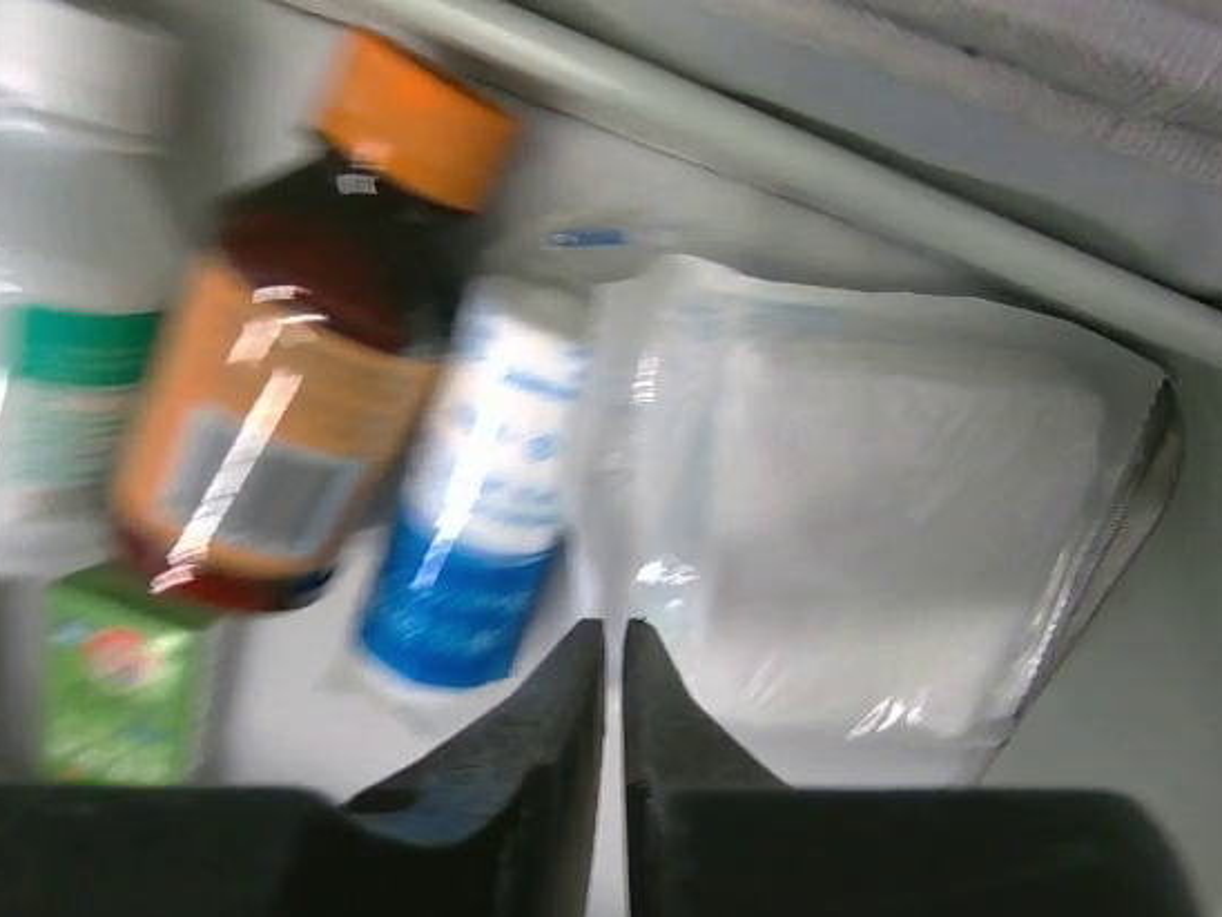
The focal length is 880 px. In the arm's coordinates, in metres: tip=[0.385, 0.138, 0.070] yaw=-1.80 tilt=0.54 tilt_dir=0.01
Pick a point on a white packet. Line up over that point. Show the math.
White packet: pixel (879, 478)
Where the gripper would land: (639, 581)
Gap right in the picture ≈ 0.044 m
Gap up in the picture ≈ 0.023 m
Picture right, in the arm's axes = (cos(yaw), sin(yaw)) = (cos(-1.80), sin(-1.80)) = (-0.227, -0.974)
Picture up, in the arm's axes = (-sin(yaw), cos(yaw)) = (0.974, -0.227)
Move = gap right * picture right + gap up * picture up = 0.044 * (-0.227, -0.974) + 0.023 * (0.974, -0.227) = (0.012, -0.048) m
New position = tip + move = (0.385, 0.138) + (0.012, -0.048) = (0.397, 0.090) m
Distance to move = sqrt(0.012^2 + (-0.048)^2) = 0.049 m
Lined up before moving (within 0.02 m)? 0.049 >= 0.02, so no
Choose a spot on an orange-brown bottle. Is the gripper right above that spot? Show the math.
Orange-brown bottle: pixel (304, 340)
Where the gripper would land: (639, 581)
Gap right in the picture ≈ -0.048 m
Gap up in the picture ≈ 0.049 m
Picture right, in the arm's axes = (cos(yaw), sin(yaw)) = (cos(-1.80), sin(-1.80)) = (-0.227, -0.974)
Picture up, in the arm's axes = (-sin(yaw), cos(yaw)) = (0.974, -0.227)
Move = gap right * picture right + gap up * picture up = -0.048 * (-0.227, -0.974) + 0.049 * (0.974, -0.227) = (0.059, 0.036) m
New position = tip + move = (0.385, 0.138) + (0.059, 0.036) = (0.444, 0.174) m
Distance to move = sqrt(0.059^2 + 0.036^2) = 0.069 m
Lined up (within 0.02 m)? 0.069 >= 0.02, so no
